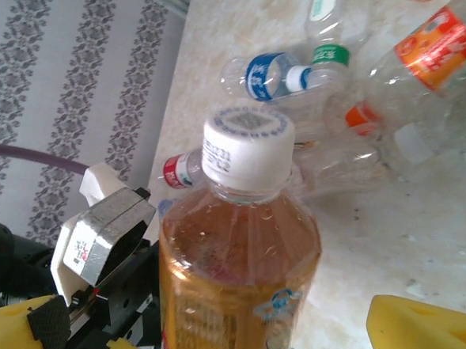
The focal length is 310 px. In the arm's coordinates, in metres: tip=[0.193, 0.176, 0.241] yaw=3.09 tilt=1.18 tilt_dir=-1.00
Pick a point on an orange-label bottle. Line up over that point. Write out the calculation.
Orange-label bottle: at (434, 51)
Where the gripper would land: right of the image
Gap right in the image ≈ 0.037 m (as if seen from straight overhead; perspective puts the point's pixel left of the landing spot)
Gap up in the image ≈ 0.183 m
Image right, in the arm's axes = (cos(yaw), sin(yaw)) = (cos(3.09), sin(3.09)) = (-0.999, 0.052)
Image up, in the arm's axes = (-sin(yaw), cos(yaw)) = (-0.052, -0.999)
Move = gap right × image right + gap up × image up = 0.037 × (-0.999, 0.052) + 0.183 × (-0.052, -0.999) = (-0.046, -0.181) m
Target = tip + move = (0.193, 0.176) + (-0.046, -0.181) = (0.147, -0.005) m
Length of the move = √((-0.046)² + (-0.181)²) = 0.187 m
Lined up before moving (within 0.02 m)? 0.187 ≥ 0.02, so no
